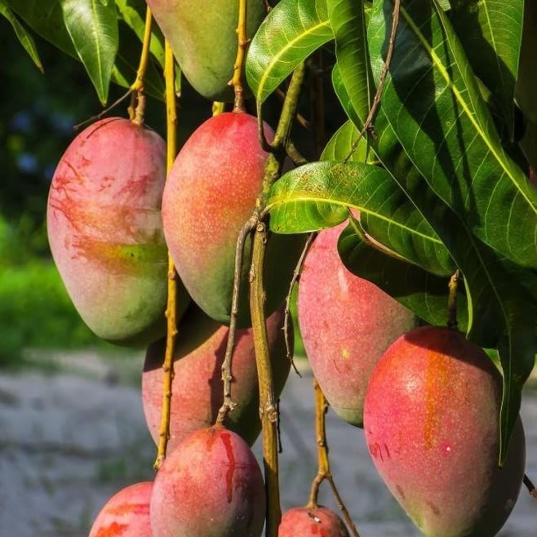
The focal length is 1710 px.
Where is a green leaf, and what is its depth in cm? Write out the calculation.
Pixel: (362, 195)
Edges: (276, 182), (444, 248)
Size in the image = sqrt((444 - 276)^2 + (248 - 182)^2) = 180 px
Actual size: about 8.4 cm
Depth = focal length * actual size / size in the image = 1710 * 8.4 / 180 = 79.8 cm
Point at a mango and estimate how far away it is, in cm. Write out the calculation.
Pixel: (113, 230)
Edges: (103, 119), (122, 343)
Size in the image = sqrt((122 - 103)^2 + (343 - 119)^2) = 225 px
Actual size: about 12.9 cm
Depth = focal length * actual size / size in the image = 1710 * 12.9 / 225 = 98.0 cm
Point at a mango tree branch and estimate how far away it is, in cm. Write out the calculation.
Pixel: (169, 273)
Edges: (156, 469), (166, 41)
Size in the image = sqrt((166 - 156)^2 + (469 - 41)^2) = 428 px
Actual size: about 23.7 cm
Depth = focal length * actual size / size in the image = 1710 * 23.7 / 428 = 94.7 cm
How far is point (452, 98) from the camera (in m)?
0.749
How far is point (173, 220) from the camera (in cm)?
90.1
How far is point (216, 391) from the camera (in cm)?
97.9
